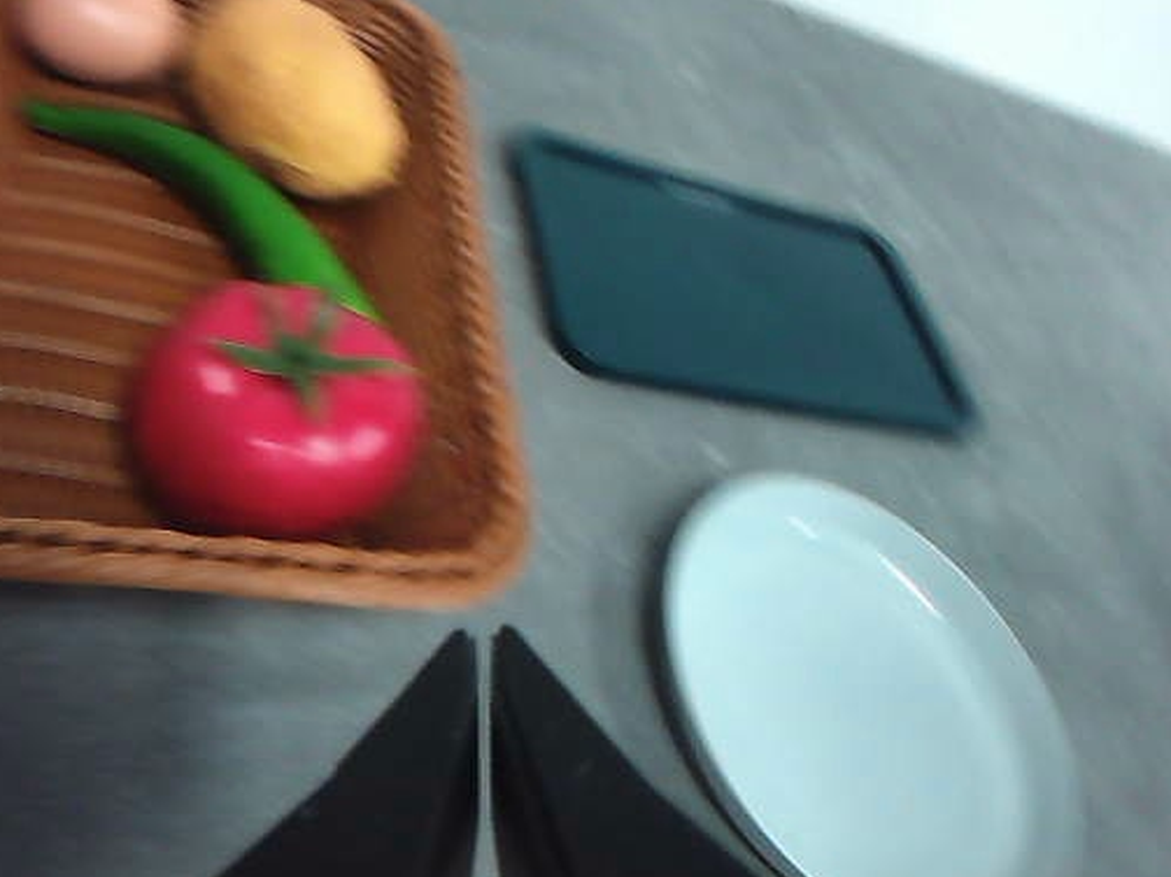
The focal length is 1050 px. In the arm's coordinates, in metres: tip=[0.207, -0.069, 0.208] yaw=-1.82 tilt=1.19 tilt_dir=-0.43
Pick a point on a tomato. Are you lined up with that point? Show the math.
Tomato: pixel (278, 415)
Where the gripper would land if lowered vertically: below the image
Offset right in the image ~ -0.015 m
Offset up in the image ~ 0.130 m
Image right, in the arm's axes = (cos(yaw), sin(yaw)) = (cos(-1.82), sin(-1.82)) = (-0.247, -0.969)
Image up, in the arm's axes = (-sin(yaw), cos(yaw)) = (0.969, -0.247)
Move = offset right * image right + offset up * image up = -0.015 * (-0.247, -0.969) + 0.130 * (0.969, -0.247) = (0.130, -0.018) m
Target = tip + move = (0.207, -0.069) + (0.130, -0.018) = (0.337, -0.087) m
Length of the move = sqrt(0.130**2 + (-0.018)**2) = 0.131 m
Lined up (within 0.02 m)? 0.131 >= 0.02, so no
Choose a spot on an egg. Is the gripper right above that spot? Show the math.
Egg: pixel (98, 22)
Where the gripper would land if lowered vertically: below the image
Offset right in the image ~ -0.104 m
Offset up in the image ~ 0.307 m
Image right, in the arm's axes = (cos(yaw), sin(yaw)) = (cos(-1.82), sin(-1.82)) = (-0.247, -0.969)
Image up, in the arm's axes = (-sin(yaw), cos(yaw)) = (0.969, -0.247)
Move = offset right * image right + offset up * image up = -0.104 * (-0.247, -0.969) + 0.307 * (0.969, -0.247) = (0.323, 0.025) m
Target = tip + move = (0.207, -0.069) + (0.323, 0.025) = (0.530, -0.044) m
Length of the move = sqrt(0.323**2 + 0.025**2) = 0.324 m
Lined up (within 0.02 m)? 0.324 >= 0.02, so no
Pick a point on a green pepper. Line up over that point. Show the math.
Green pepper: pixel (285, 247)
Where the gripper would land if lowered vertically: below the image
Offset right in the image ~ -0.021 m
Offset up in the image ~ 0.231 m
Image right, in the arm's axes = (cos(yaw), sin(yaw)) = (cos(-1.82), sin(-1.82)) = (-0.247, -0.969)
Image up, in the arm's axes = (-sin(yaw), cos(yaw)) = (0.969, -0.247)
Move = offset right * image right + offset up * image up = -0.021 * (-0.247, -0.969) + 0.231 * (0.969, -0.247) = (0.229, -0.037) m
Target = tip + move = (0.207, -0.069) + (0.229, -0.037) = (0.436, -0.106) m
Length of the move = sqrt(0.229**2 + (-0.037)**2) = 0.232 m
Lined up to begin with (within 0.02 m)? 0.232 >= 0.02, so no
